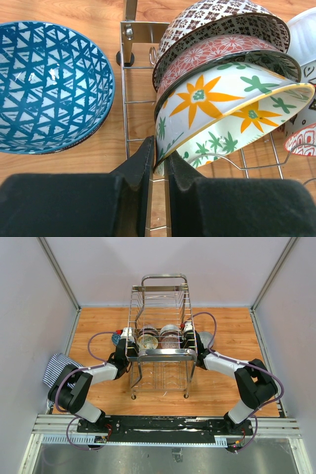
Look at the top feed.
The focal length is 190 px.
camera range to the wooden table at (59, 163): 20 cm
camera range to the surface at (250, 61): 12 cm
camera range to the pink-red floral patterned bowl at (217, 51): 11 cm
